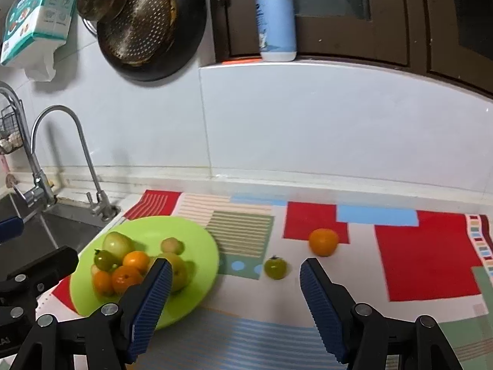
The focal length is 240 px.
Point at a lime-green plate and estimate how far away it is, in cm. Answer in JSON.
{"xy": [201, 256], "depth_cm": 31.4}
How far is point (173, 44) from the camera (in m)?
0.307
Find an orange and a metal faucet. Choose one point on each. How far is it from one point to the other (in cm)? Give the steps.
Orange: pixel (322, 240), depth ≈ 30.2 cm
Metal faucet: pixel (101, 208), depth ≈ 44.0 cm
Difference across the image ≈ 39.4 cm
Depth difference = 44.0 - 30.2 = 13.8 cm
Distance = sqrt(difference across the image^2 + depth difference^2) = sqrt(39.4^2 + 13.8^2) = 41.7 cm
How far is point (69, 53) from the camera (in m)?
0.385
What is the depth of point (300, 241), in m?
0.346
